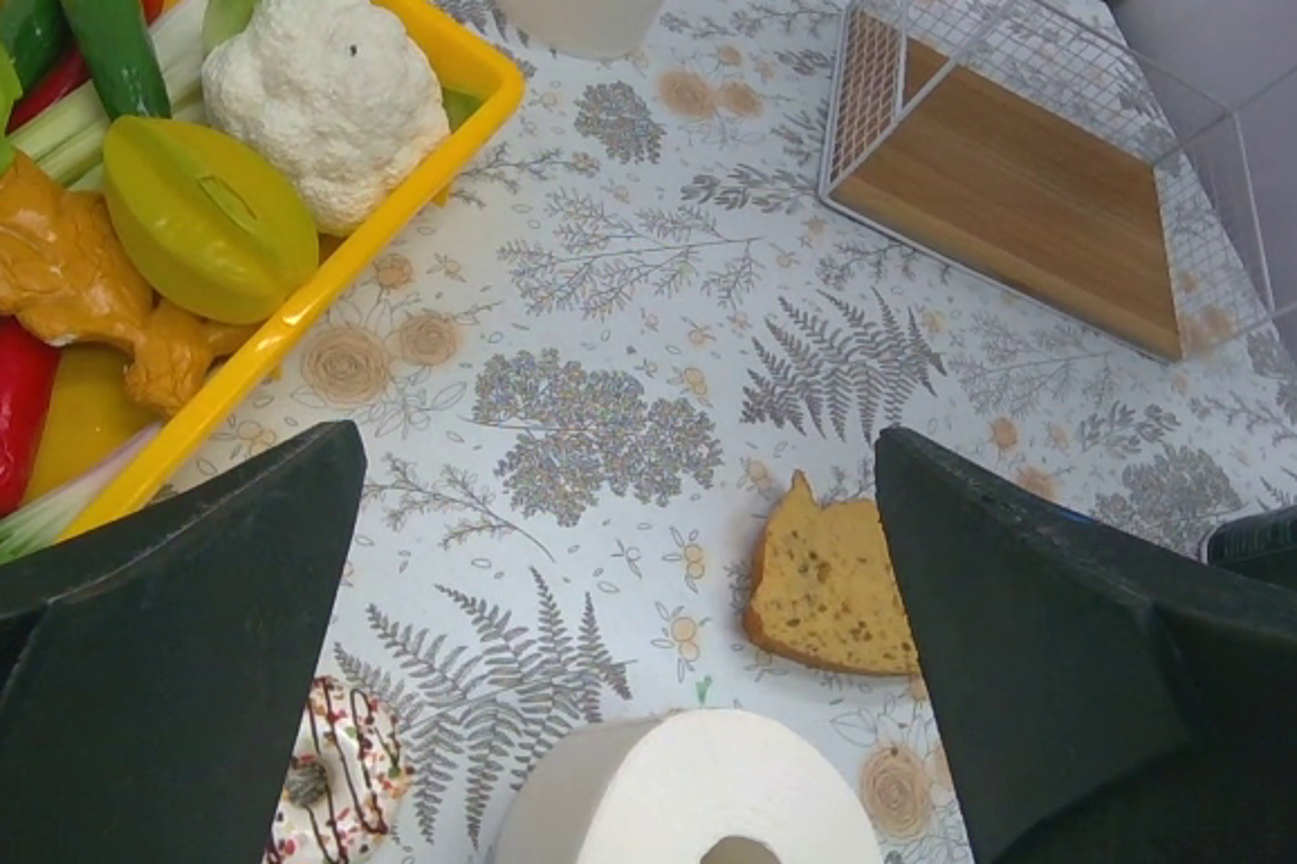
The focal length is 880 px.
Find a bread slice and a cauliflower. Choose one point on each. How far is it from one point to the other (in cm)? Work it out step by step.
Bread slice: at (824, 611), depth ≈ 41.2 cm
Cauliflower: at (324, 84), depth ≈ 36.3 cm
Difference across the image ≈ 32.0 cm
Depth difference = 41.2 - 36.3 = 4.9 cm
Total distance = sqrt(difference across the image^2 + depth difference^2) = sqrt(32.0^2 + 4.9^2) = 32.4 cm
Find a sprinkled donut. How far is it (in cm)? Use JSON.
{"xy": [344, 786], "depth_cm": 30.6}
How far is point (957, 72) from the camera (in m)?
0.670
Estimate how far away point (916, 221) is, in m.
0.578
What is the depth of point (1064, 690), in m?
0.087
